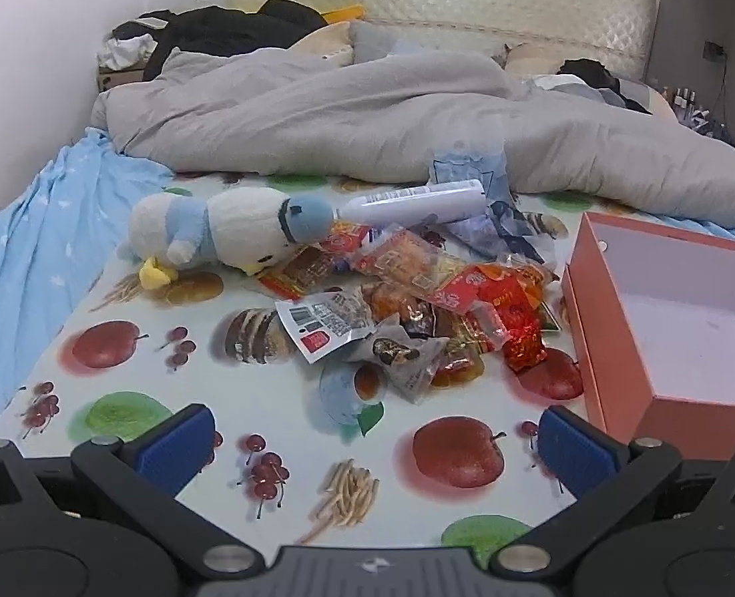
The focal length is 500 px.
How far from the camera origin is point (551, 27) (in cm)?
175.0

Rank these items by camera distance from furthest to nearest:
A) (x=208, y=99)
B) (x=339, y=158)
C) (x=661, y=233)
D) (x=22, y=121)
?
1. (x=22, y=121)
2. (x=208, y=99)
3. (x=339, y=158)
4. (x=661, y=233)

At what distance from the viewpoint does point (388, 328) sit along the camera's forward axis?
53.4cm

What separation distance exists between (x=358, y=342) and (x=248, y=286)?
0.600 feet

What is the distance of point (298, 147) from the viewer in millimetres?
838

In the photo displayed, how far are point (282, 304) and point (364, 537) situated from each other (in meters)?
0.301

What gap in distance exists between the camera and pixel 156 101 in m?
1.010

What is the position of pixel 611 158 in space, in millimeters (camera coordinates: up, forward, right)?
(269, 852, 468)

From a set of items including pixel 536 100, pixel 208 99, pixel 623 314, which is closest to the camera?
pixel 623 314

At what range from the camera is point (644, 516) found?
2.82 inches

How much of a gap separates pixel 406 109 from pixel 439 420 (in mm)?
636

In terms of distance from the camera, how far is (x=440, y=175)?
2.669ft

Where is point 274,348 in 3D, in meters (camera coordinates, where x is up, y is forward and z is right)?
(-0.056, 0.545, -0.103)

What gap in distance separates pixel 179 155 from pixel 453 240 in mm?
542

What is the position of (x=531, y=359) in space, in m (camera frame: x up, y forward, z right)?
(-0.069, 0.540, 0.184)

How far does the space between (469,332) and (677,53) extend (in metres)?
2.079

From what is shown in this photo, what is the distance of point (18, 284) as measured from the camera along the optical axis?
585mm

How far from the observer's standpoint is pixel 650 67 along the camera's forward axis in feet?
5.846

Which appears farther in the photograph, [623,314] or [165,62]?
[165,62]

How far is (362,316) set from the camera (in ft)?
1.784

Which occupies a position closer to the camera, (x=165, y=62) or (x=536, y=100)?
(x=536, y=100)

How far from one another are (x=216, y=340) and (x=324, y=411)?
0.528 feet

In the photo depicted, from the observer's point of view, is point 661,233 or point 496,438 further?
point 661,233
